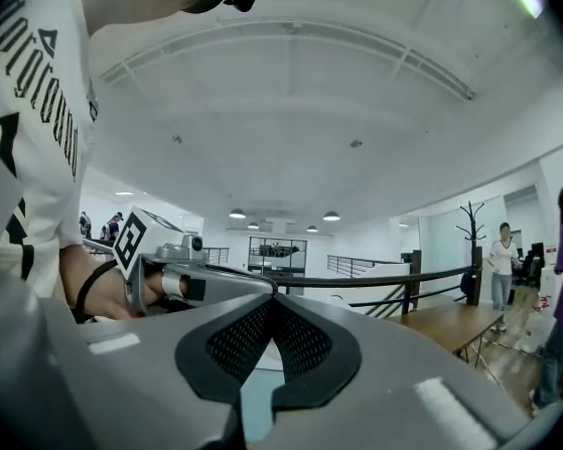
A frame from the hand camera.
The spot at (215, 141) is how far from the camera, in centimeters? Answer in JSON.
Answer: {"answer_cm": 307.1}
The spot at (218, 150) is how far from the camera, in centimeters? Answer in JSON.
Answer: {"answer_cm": 339.5}
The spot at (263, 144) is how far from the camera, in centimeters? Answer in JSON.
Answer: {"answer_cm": 328.6}
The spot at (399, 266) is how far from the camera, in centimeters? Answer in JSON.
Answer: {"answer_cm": 276.0}
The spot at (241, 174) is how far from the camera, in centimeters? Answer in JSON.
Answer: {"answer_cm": 457.5}
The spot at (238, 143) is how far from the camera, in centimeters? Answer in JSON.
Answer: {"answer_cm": 322.9}
